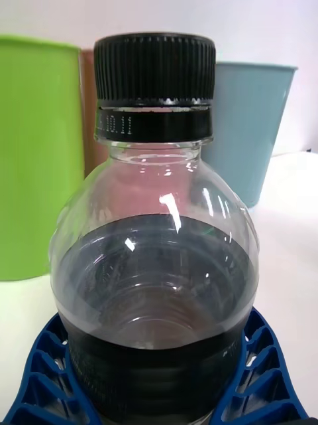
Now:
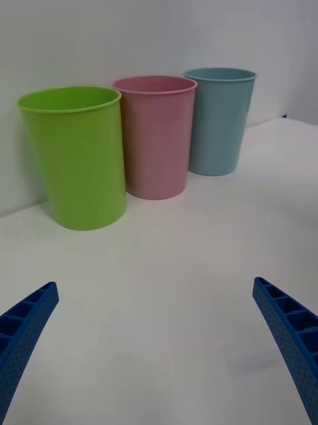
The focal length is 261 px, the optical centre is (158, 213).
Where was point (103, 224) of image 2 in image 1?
[33, 272]
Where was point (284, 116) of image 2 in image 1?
[308, 150]
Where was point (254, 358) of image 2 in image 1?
out of view
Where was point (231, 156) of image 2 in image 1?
[254, 182]
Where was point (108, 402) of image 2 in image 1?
out of view
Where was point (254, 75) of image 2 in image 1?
[292, 69]
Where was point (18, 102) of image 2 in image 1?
out of view
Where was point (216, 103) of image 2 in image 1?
[237, 99]
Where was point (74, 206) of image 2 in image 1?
out of view
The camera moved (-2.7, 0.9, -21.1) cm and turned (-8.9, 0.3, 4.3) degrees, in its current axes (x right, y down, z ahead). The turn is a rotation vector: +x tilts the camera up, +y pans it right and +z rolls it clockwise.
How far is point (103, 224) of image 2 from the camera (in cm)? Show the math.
In image 1: (33, 272)
Lens distortion: small
Corrected for the turn = (33, 272) rotated by (8.9, -0.3, -4.3) degrees = (38, 240)
Disparity in x = 38 - 103 = -65 px
Pixels from centre = 38 - 158 = -120 px
Depth = (focal length * move right - pixels from centre * move ahead) / disparity = (261 * (-2.7) - (-120) * (-21.1)) / (-65) = (-704.7 - 2532) / (-65) = -3236.7 / (-65) = 49.8 cm
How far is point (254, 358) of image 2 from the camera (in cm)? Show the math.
In image 1: out of view, so can't triangulate
Estimated depth ~ 29.6 cm
